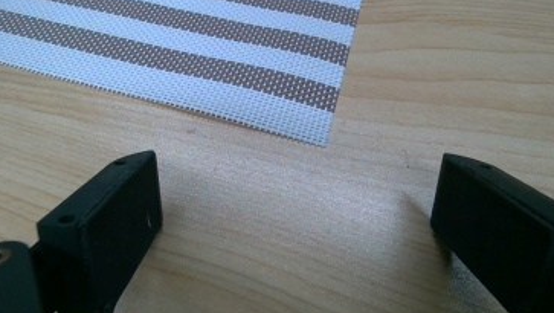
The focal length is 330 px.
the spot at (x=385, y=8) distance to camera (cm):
14.5
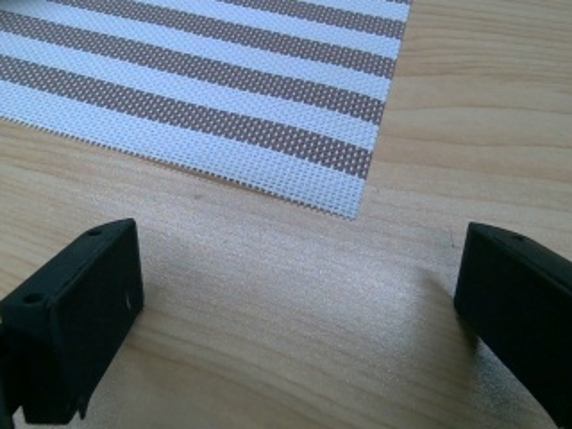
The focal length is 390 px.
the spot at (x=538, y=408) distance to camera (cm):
9.2
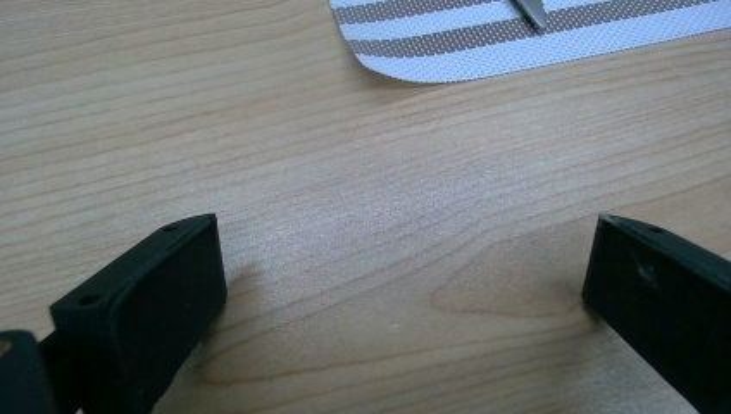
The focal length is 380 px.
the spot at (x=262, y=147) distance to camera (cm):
11.8
